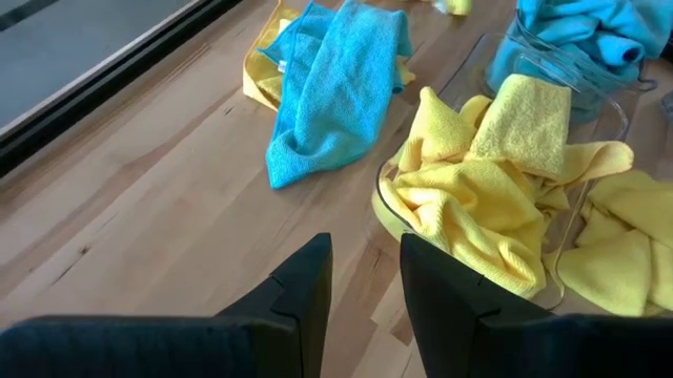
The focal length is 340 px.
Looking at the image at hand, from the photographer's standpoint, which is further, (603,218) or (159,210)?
(603,218)

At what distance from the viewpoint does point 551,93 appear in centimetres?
31.0

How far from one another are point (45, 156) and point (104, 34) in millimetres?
1464

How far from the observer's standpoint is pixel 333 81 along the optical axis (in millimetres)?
376

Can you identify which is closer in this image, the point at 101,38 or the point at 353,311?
the point at 353,311

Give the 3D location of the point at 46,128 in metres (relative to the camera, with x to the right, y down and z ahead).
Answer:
(-0.290, -0.063, 0.334)

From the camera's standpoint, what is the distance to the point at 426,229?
242mm

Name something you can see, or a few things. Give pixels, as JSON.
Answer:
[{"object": "clear basket", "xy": [391, 214]}]

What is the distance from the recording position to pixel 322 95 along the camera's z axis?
37.2 centimetres

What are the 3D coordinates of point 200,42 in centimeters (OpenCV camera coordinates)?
(-17.2, -18.6, 42.0)

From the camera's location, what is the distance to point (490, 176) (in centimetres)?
27.1

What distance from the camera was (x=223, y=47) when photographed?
16.63 inches

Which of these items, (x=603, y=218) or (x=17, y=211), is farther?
(x=603, y=218)

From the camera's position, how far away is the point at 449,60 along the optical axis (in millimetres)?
477

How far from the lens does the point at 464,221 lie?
245mm

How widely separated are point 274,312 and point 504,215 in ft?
0.87

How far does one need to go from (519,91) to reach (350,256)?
0.22 metres

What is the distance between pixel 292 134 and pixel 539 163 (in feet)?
0.78
